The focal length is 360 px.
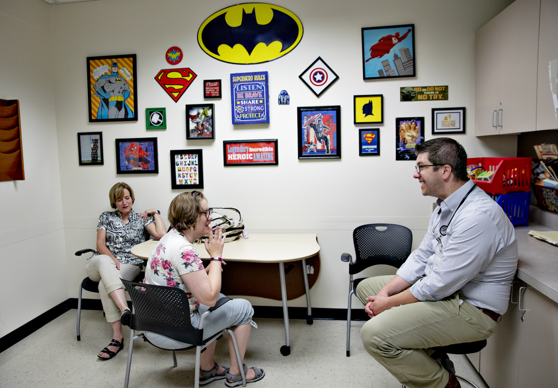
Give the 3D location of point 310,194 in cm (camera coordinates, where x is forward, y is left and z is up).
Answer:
(318, -28, 0)

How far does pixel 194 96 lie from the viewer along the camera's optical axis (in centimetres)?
325

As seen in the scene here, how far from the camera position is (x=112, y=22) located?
331cm

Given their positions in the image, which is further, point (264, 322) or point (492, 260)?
point (264, 322)

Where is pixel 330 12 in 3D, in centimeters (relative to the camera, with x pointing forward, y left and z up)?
(302, -44, 153)

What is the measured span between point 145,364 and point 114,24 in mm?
2929

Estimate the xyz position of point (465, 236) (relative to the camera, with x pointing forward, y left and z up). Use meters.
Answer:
(1.70, -0.88, -0.20)

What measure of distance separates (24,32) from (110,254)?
205cm

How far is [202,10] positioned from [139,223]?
196cm

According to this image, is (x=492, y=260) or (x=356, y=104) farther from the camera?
(x=356, y=104)

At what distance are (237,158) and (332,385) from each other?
6.36 feet

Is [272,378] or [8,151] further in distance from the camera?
[8,151]

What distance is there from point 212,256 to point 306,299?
145cm

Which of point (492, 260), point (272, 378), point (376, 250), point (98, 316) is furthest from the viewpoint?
point (98, 316)

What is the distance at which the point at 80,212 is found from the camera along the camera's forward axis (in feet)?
11.5

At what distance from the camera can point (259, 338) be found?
9.61 ft

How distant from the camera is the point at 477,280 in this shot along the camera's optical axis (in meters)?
1.78

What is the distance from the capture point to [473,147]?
9.77 ft

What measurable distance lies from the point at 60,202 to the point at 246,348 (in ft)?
7.60

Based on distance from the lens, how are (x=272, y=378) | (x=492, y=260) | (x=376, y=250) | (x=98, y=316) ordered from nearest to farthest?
(x=492, y=260) → (x=272, y=378) → (x=376, y=250) → (x=98, y=316)

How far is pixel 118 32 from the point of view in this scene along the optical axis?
10.9 ft

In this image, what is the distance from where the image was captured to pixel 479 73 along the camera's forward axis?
285 cm

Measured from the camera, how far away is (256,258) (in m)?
2.50
